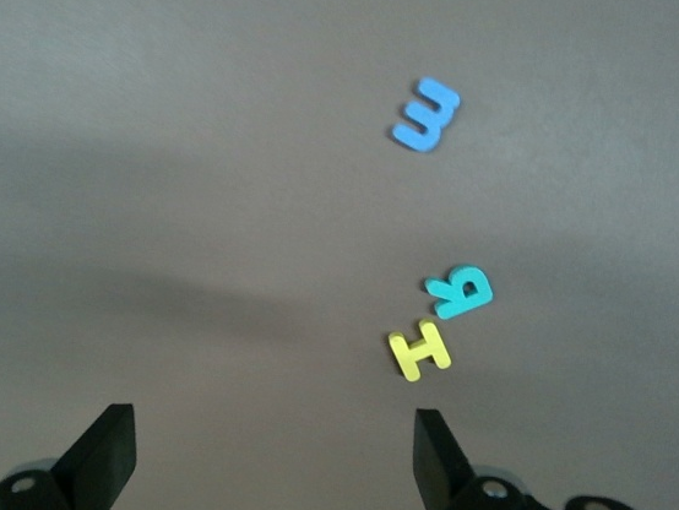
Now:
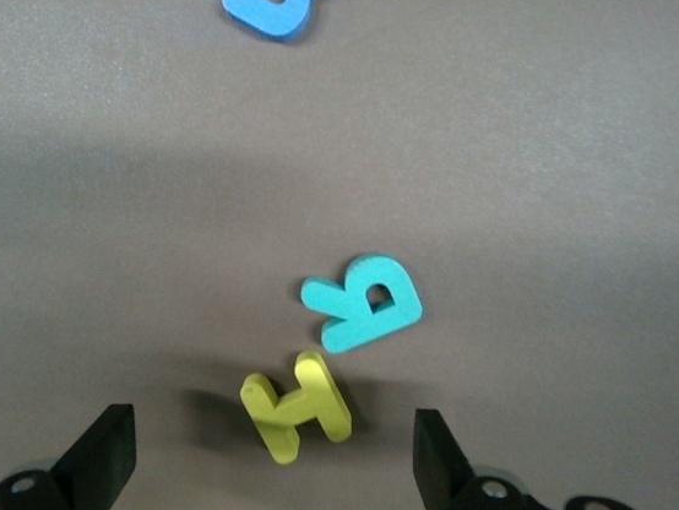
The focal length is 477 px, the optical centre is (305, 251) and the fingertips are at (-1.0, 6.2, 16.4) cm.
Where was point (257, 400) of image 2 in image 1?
[399, 345]
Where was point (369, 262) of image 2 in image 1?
[464, 270]
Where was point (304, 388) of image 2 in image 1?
[425, 338]
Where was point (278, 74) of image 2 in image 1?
[417, 168]
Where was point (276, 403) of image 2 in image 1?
[408, 347]
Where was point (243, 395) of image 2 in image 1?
[391, 342]
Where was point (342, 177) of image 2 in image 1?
[450, 223]
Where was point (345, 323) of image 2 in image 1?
[450, 302]
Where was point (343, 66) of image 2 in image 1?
[455, 164]
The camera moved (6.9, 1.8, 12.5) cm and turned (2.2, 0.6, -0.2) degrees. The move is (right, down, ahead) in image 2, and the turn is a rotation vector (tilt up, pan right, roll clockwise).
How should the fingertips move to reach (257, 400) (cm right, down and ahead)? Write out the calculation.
Same point in image 1: (399, 345)
Lens distortion: small
Corrected for the turn = (399, 345) rotated by (-2.2, -0.6, 0.2) degrees = (394, 364)
Parallax in x = 394 - 257 = 137 px
Pixels from centre = 394 - 305 = 89 px
Depth = (focal length × move right - pixels from centre × move ahead) / parallax = (477 × 6.9 - 89 × 12.5) / 137 = (3291.3 - 1112.5) / 137 = 2178.8 / 137 = 15.9 cm
Right of the camera = (x - centre x) × depth / focal length = (257 - 305) × 15.9 / 477 = -1.6 cm
Down from the camera = (y - centre y) × depth / focal length = (400 - 251) × 15.9 / 477 = 5.0 cm
From the fingertips = (right, down, depth) - fingertips = (-1.6, 5.0, 15.9) - (-1.0, 6.2, 16.4) = (-0.6, -1.2, -0.5) cm
Is that point where the fingertips would close? maybe
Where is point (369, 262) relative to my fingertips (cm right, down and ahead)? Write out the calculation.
Same point in image 1: (464, 270)
Lens distortion: small
Corrected for the turn = (464, 270) rotated by (-2.2, -0.6, 0.2) degrees = (459, 289)
Parallax in x = 459 - 369 = 90 px
Pixels from centre = 459 - 305 = 154 px
Depth = (focal length × move right - pixels from centre × move ahead) / parallax = (477 × 6.9 - 154 × 12.5) / 90 = (3291.3 - 1925) / 90 = 1366.3 / 90 = 15.2 cm
Right of the camera = (x - centre x) × depth / focal length = (369 - 305) × 15.2 / 477 = 2.0 cm
Down from the camera = (y - centre y) × depth / focal length = (262 - 251) × 15.2 / 477 = 0.4 cm
From the fingertips = (right, down, depth) - fingertips = (2.0, 0.4, 15.2) - (-1.0, 6.2, 16.4) = (3.0, -5.8, -1.2) cm
Is that point where the fingertips would close? no
